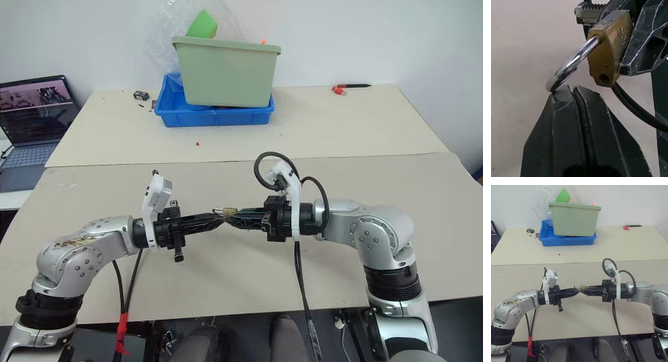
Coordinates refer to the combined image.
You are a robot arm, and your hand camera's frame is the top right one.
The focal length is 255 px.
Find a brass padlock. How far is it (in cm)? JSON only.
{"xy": [608, 53], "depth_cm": 9.1}
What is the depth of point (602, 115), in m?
0.075
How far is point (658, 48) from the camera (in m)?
0.104
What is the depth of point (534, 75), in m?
0.274
